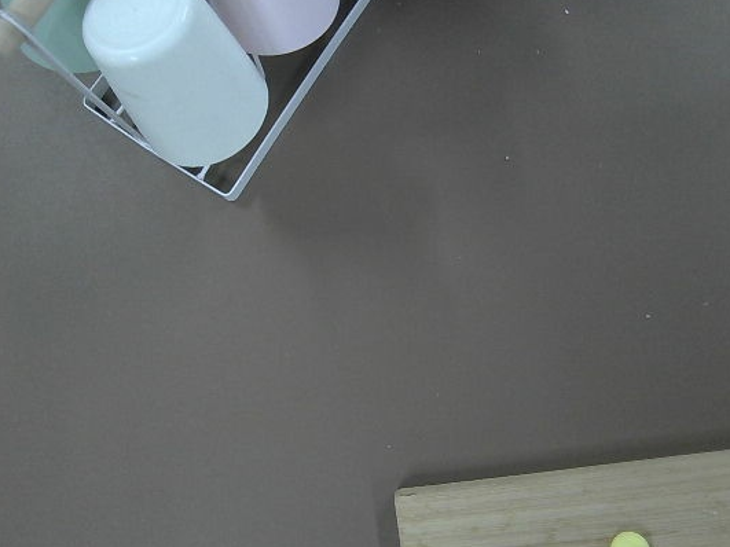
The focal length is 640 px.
What is the depth value of the point at (540, 327)?

Approximately 40.7 centimetres.

Would the point at (366, 248) be more than 80 centimetres from the camera in this shot?

No

How far off is the point at (149, 377) from whoever took this picture?

About 42.0 centimetres.

Report the depth value at the point at (408, 267).

About 41.9 centimetres from the camera.

